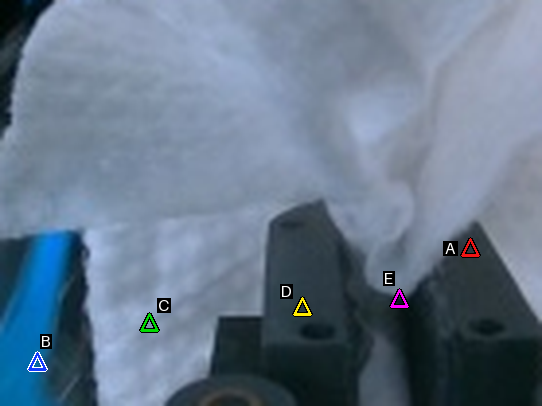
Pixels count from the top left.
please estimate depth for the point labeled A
8.9 cm from the camera.
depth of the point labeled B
I'd estimate 11.6 cm.
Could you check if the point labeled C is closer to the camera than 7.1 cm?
no
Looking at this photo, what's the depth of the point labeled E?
The depth is 9.4 cm.
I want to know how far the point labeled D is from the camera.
7.7 cm from the camera.
